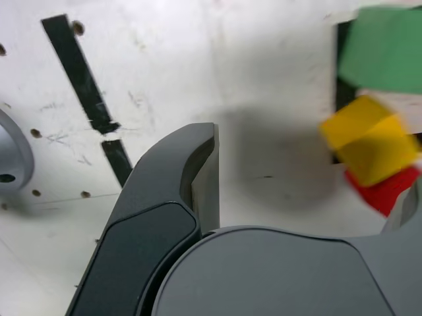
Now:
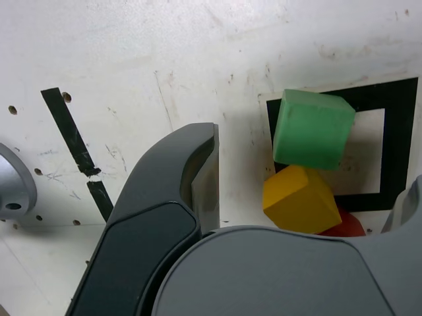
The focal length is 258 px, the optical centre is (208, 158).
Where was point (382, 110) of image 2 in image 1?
out of view
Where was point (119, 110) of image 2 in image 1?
[150, 43]
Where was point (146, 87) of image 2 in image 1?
[188, 10]
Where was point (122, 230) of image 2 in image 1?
on the gripper
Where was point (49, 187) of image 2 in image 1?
[51, 152]
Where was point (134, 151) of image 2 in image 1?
[166, 97]
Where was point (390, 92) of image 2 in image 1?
out of view
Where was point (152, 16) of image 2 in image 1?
out of view
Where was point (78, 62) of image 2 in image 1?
out of view
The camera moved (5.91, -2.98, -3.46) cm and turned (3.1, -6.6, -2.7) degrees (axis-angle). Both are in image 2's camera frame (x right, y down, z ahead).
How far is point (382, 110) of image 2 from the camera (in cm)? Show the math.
Match in image 1: out of view, so can't triangulate
Depth by eye ≈ 17.3 cm
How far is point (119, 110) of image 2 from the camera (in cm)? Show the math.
Match in image 1: (150, 43)
Lens distortion: small
Without the rotation = (150, 43) rotated by (-3.1, 6.6, 2.7) degrees = (186, 59)
Disparity in x = 186 - 119 = 67 px
Pixels from centre = 186 - 208 = -22 px
Depth = (focal length · move right - pixels from centre · move ahead) / disparity = (258 · 5.91 - (-22) · (-3.46)) / 67 = (1524.78 - 76.12) / 67 = 1448.66 / 67 = 21.6 cm
